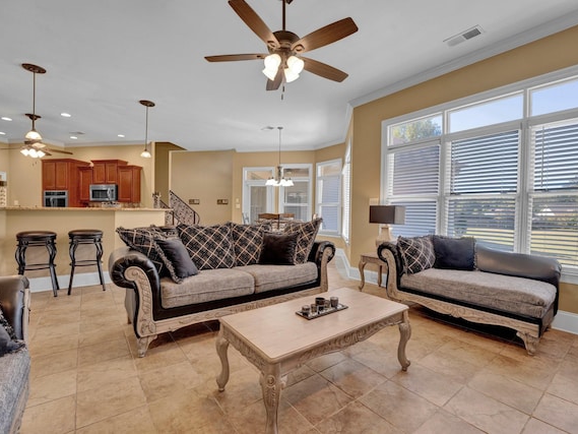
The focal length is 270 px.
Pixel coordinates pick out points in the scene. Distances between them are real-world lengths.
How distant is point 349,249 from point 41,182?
820cm

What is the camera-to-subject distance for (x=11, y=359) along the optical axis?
120 centimetres

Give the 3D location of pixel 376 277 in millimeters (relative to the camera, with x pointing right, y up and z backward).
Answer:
(1399, -975, -4401)

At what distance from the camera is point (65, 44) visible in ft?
10.4

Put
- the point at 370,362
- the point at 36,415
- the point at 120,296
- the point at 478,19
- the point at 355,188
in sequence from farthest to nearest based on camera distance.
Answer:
the point at 355,188 → the point at 120,296 → the point at 478,19 → the point at 370,362 → the point at 36,415

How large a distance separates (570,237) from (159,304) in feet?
13.1

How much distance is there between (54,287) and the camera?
12.1 feet

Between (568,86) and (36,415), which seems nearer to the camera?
(36,415)

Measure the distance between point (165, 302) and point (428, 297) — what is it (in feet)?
8.56

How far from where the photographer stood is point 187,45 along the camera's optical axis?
3.18 meters

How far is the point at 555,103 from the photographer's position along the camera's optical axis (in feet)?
9.40

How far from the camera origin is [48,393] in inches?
69.4

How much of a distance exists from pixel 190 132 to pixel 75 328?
16.6 feet

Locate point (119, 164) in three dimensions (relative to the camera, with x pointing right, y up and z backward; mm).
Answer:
(-4539, 1415, -7339)

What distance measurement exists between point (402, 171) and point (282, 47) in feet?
9.09

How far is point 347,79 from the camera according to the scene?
3990 mm

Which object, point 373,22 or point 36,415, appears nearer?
point 36,415

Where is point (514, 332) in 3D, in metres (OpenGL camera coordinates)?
(2.23, -1.14, -2.72)

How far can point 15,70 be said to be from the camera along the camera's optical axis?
378 centimetres

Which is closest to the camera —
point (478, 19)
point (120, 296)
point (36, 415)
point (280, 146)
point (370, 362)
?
point (36, 415)

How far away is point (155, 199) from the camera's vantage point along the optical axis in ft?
22.1

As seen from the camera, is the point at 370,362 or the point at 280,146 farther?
the point at 280,146

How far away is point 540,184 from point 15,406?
4.35 meters
